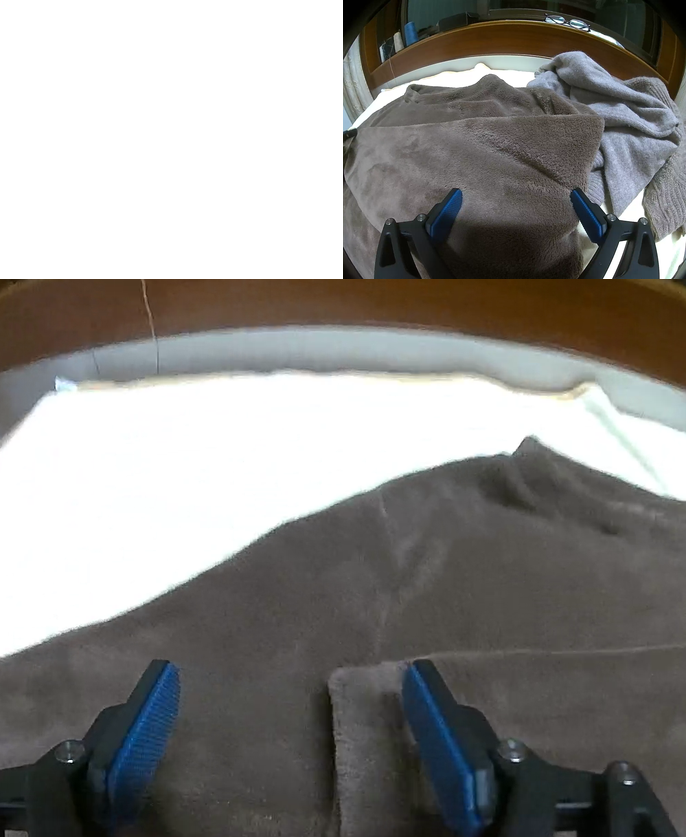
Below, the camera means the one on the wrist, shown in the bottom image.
From where this photo was taken, how far away is pixel <362, 674>?
(A) 161 mm
(B) 251 mm
A
From where this photo was taken, how far away is the cream sheet located at <176, 474>?
(A) 495 mm
(B) 288 mm
(C) 168 mm
B
From where this photo was taken, how far away is pixel <286, 675>?
(A) 297 mm
(B) 167 mm
B
From where this photo was taken, how far away is pixel <517, 565>?
(A) 103 mm
(B) 849 mm
(C) 421 mm
(D) 209 mm
D
From where this photo was taken, how far away is pixel <391, 533>?
(A) 554 mm
(B) 222 mm
(C) 351 mm
(D) 140 mm
B
